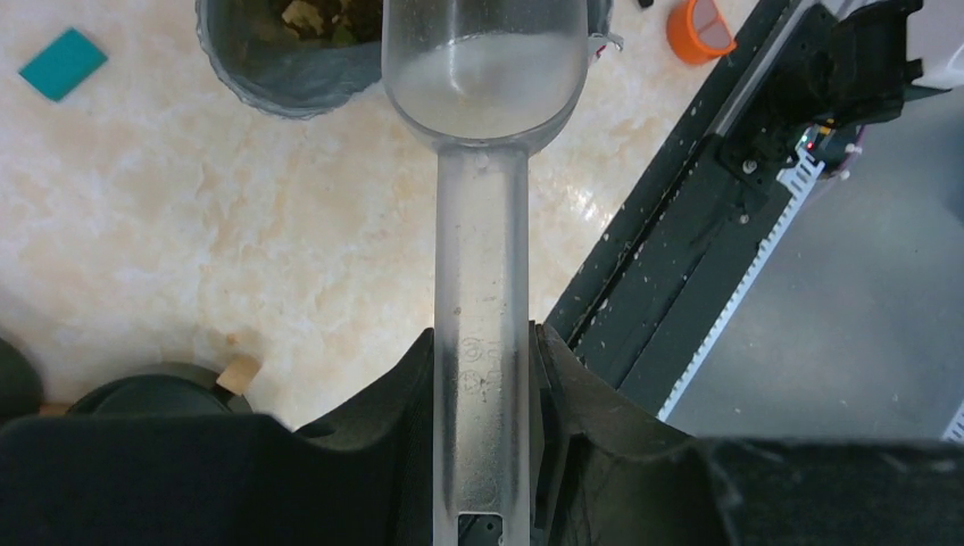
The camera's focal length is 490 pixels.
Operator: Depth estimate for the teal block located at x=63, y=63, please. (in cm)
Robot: 35.1 centimetres
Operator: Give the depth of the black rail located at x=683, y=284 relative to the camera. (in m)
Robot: 0.496 metres
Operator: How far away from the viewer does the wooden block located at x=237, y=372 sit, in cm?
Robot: 36.6 centimetres
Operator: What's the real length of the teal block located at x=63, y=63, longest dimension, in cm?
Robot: 5.2 centimetres
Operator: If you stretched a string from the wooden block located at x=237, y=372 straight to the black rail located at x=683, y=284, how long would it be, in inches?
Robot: 16.2 inches
